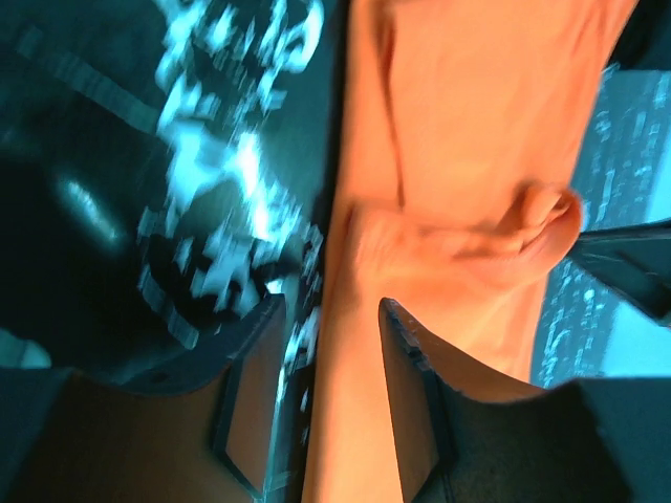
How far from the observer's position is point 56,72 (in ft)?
0.294

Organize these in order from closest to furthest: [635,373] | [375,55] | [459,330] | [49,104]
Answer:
[49,104], [375,55], [459,330], [635,373]

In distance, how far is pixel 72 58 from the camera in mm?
91

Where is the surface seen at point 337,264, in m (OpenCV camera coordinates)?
(0.000, 0.004, 0.162)

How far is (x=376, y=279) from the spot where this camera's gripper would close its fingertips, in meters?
0.026

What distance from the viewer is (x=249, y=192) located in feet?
0.431

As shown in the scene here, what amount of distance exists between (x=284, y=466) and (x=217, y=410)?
0.133 metres

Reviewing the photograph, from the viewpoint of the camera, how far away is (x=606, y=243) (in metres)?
0.285

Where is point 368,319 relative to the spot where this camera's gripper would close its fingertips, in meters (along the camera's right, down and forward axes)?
(0.015, 0.007, 0.019)

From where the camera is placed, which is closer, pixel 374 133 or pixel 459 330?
pixel 374 133

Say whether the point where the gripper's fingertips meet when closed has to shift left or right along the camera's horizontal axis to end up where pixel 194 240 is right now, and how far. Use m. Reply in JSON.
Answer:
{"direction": "left", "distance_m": 0.041}

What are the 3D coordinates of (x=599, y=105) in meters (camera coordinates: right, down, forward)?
(0.204, -0.117, 0.315)

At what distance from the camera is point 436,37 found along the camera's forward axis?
156 millimetres

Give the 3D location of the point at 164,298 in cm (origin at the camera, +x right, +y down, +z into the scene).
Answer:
(-5.2, 1.3, 12.2)

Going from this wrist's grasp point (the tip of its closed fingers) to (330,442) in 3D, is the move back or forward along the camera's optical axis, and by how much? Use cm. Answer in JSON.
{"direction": "forward", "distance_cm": 2.9}

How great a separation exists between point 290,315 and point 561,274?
0.311 metres

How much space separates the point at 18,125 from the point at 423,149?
13.6 centimetres

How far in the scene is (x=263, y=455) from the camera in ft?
0.384

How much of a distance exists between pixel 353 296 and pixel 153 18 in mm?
109

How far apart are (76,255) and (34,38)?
0.161 ft

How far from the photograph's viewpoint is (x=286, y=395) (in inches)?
6.77

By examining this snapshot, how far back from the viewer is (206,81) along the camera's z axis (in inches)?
4.40

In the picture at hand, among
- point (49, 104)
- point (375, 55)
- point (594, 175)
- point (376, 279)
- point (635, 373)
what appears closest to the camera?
point (49, 104)

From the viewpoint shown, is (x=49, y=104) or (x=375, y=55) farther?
(x=375, y=55)

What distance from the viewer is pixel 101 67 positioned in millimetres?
95

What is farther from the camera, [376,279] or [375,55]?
[376,279]

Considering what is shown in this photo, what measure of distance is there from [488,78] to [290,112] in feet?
0.355
